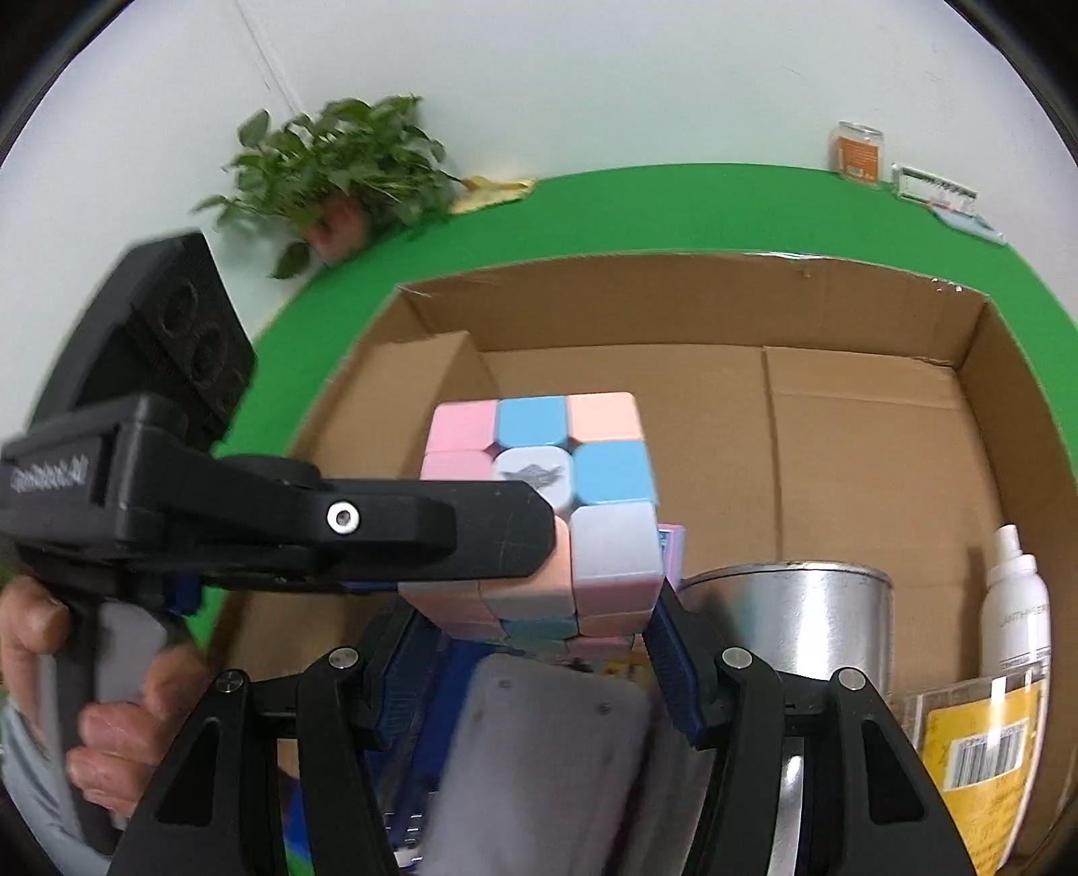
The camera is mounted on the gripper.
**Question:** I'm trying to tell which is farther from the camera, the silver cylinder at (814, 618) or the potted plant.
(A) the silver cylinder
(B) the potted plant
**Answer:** (B)

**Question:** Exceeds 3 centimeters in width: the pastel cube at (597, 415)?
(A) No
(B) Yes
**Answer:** (A)

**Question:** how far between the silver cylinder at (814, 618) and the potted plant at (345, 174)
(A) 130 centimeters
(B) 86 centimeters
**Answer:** (B)

